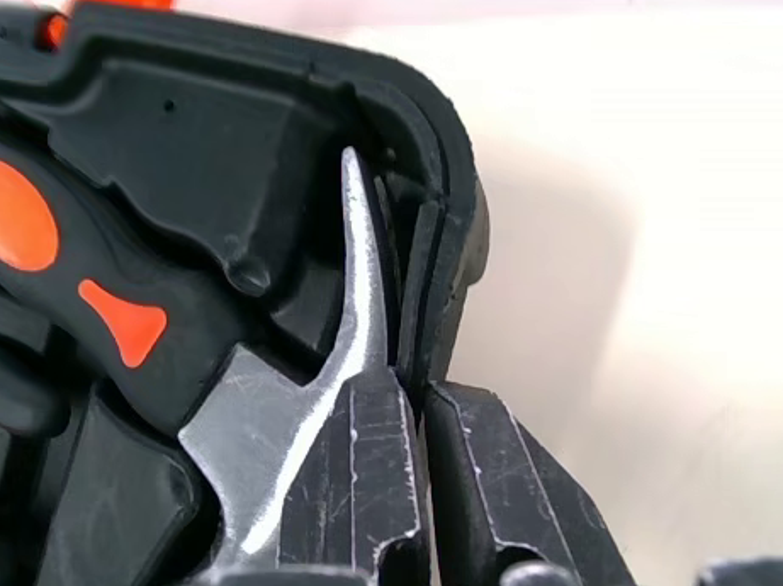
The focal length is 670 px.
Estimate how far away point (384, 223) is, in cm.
11.6
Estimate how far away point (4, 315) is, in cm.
16.2
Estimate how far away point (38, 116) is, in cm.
15.3
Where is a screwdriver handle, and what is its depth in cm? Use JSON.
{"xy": [160, 323], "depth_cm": 13.7}
